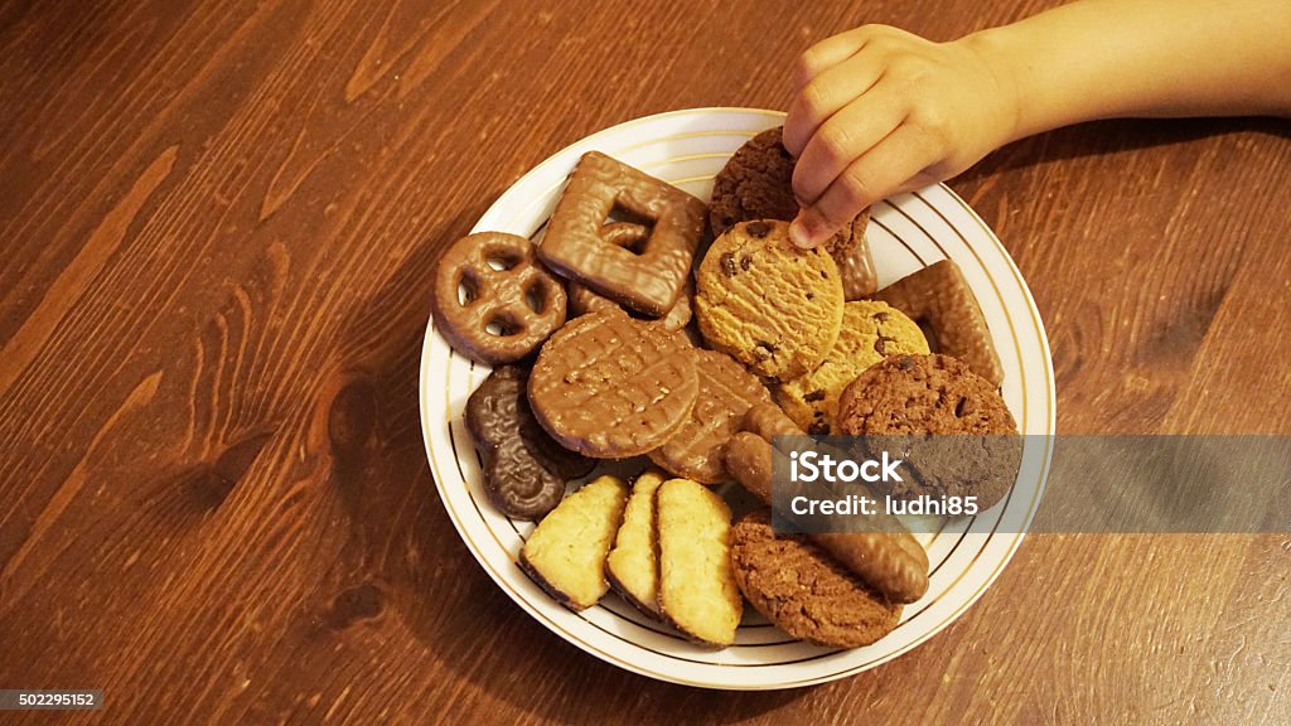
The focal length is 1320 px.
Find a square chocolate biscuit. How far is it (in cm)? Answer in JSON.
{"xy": [613, 261], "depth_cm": 48.2}
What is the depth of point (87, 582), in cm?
49.2
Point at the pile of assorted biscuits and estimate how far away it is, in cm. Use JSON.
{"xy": [702, 392], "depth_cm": 48.5}
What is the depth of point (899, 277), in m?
0.50
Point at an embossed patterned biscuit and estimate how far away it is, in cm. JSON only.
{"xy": [613, 385], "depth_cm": 46.9}
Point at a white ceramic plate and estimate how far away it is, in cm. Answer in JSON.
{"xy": [897, 259], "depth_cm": 50.3}
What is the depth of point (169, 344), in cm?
52.2
